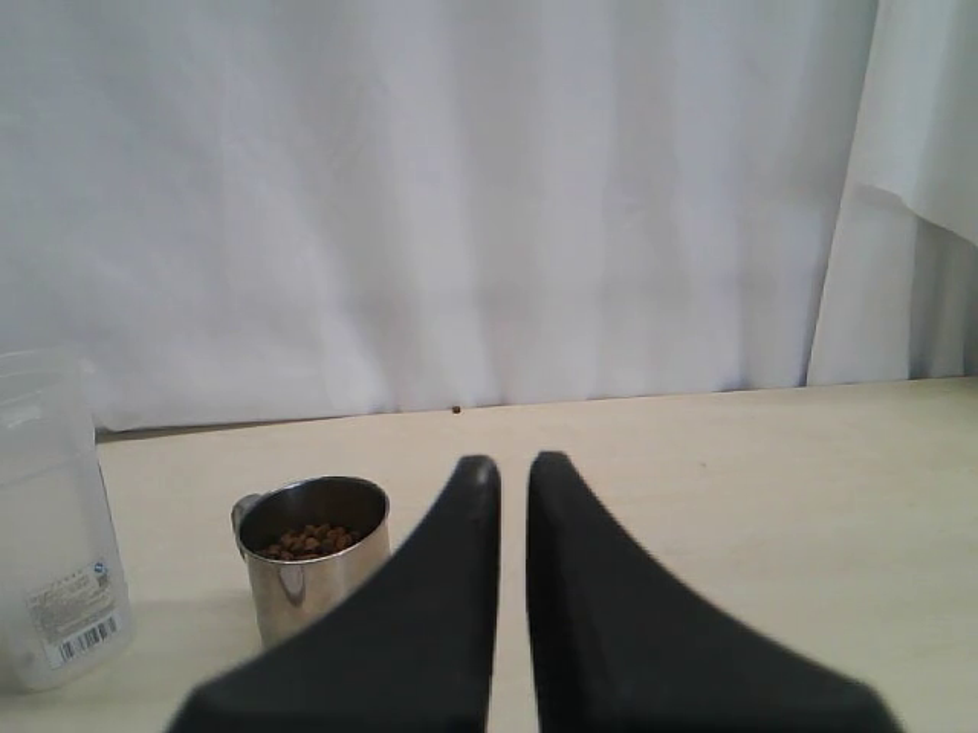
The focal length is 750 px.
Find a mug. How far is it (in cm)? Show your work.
Location: (294, 591)
Edges: (248, 573), (386, 537)
Size in the image = √((386 - 248)² + (573 - 537)²) = 143 px
Actual size ≈ 7.4 cm
Depth = focal length · actual size / size in the image = 750 · 7.4 / 143 = 38.8 cm
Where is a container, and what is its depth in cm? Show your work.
Location: (66, 617)
Edges: (27, 353), (73, 676)
Size in the image = √((73 - 27)² + (676 - 353)²) = 326 px
Actual size ≈ 18.1 cm
Depth = focal length · actual size / size in the image = 750 · 18.1 / 326 = 41.6 cm
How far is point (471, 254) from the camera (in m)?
0.680
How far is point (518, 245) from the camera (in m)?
0.681
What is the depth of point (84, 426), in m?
0.408
